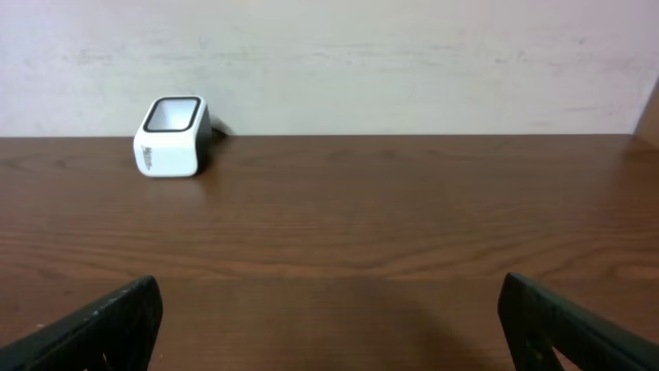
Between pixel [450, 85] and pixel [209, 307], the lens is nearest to pixel [209, 307].
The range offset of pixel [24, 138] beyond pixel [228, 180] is 14.4 centimetres.
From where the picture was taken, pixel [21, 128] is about 61.5 centimetres away.
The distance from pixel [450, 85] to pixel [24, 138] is 79.1 centimetres.
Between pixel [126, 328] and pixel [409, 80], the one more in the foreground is pixel [126, 328].
